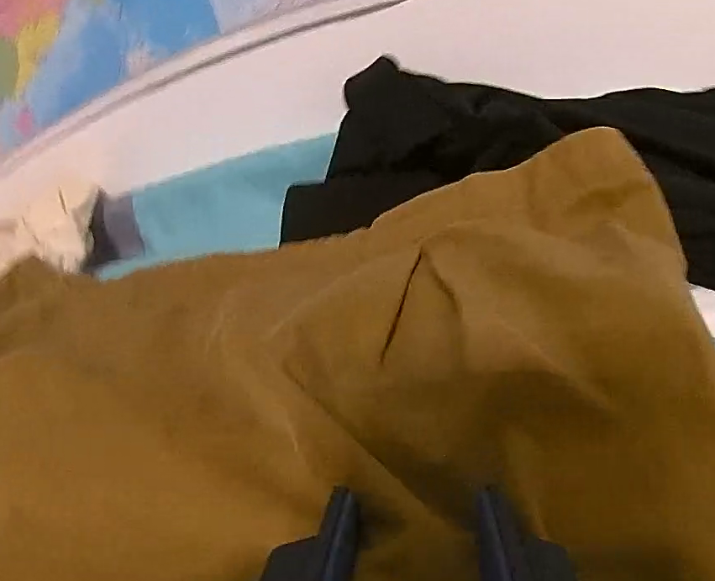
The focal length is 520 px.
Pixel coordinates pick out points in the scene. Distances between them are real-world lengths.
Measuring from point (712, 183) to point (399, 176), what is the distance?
7.00 inches

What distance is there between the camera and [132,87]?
0.432m

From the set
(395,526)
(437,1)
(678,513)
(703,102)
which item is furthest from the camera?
(437,1)

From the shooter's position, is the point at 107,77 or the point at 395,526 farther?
the point at 107,77

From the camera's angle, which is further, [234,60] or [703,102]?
[234,60]

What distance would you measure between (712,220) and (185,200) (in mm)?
427

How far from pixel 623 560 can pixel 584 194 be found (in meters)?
0.151

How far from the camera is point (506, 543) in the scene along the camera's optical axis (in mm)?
86

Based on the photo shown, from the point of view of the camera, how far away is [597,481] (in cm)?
11.1

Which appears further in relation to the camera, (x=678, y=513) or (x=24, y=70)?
(x=24, y=70)

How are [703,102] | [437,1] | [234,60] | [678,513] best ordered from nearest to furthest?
[678,513] < [703,102] < [437,1] < [234,60]

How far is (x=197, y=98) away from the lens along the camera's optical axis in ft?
1.401

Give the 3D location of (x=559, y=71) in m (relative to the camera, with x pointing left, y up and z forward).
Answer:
(-0.142, 0.167, 0.340)

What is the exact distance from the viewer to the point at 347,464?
13.7 centimetres

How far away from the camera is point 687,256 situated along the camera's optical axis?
0.685ft

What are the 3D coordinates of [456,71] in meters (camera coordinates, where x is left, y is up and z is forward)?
(-0.069, 0.168, 0.363)

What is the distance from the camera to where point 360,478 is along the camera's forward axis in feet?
0.436

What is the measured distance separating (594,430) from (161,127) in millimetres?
456

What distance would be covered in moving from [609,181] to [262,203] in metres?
0.312

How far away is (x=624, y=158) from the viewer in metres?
0.199

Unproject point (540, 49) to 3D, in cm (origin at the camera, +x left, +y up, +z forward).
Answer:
(-12.6, 18.2, 33.5)

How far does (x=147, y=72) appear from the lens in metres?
0.421

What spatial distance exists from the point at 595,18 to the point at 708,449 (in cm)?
32.7
